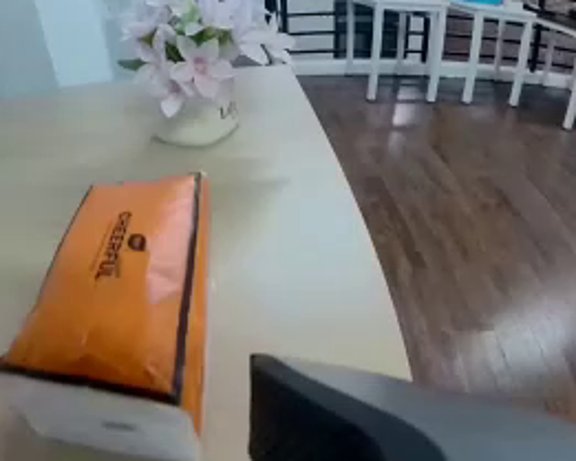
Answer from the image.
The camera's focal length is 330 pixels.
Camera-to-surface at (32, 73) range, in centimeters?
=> 83.5 cm
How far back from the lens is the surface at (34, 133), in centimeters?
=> 41.5 cm
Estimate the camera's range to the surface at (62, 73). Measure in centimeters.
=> 91.6 cm
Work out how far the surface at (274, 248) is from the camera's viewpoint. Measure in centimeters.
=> 27.7 cm
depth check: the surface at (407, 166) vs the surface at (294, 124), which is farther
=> the surface at (407, 166)
